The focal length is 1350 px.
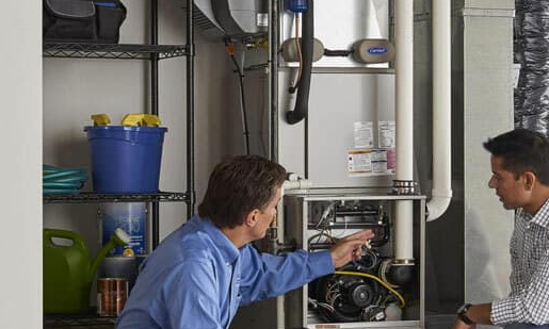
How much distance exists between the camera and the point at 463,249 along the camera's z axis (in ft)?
18.1

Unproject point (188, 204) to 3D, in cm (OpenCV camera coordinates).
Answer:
(-36, 17, 558)

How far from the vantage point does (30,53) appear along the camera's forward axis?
3172 mm

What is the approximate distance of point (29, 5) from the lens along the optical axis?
3169mm

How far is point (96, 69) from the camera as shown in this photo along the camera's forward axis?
5.83 meters

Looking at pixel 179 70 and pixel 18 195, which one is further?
pixel 179 70

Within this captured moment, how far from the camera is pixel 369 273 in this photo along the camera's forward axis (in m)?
5.22

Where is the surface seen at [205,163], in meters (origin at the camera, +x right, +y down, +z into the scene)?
(-0.31, 0.00, 5.98)

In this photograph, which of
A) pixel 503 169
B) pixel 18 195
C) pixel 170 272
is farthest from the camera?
pixel 503 169

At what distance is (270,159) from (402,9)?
779 mm

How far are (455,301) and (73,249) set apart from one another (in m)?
1.60

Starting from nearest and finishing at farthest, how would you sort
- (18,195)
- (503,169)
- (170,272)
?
(18,195), (170,272), (503,169)

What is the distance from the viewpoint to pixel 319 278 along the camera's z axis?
16.9 feet

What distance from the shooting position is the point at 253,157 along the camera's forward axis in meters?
4.47

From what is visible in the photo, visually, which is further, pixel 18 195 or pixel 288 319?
pixel 288 319

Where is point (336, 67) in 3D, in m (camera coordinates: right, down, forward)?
(0.24, -0.38, 5.34)

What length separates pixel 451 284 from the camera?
564cm

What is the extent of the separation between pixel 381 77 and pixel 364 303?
0.92 m

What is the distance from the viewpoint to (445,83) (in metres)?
5.35

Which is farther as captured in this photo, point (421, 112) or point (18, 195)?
point (421, 112)

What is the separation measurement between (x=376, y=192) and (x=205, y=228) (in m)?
1.08

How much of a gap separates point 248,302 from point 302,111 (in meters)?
0.77

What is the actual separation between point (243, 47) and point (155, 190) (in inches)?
29.1
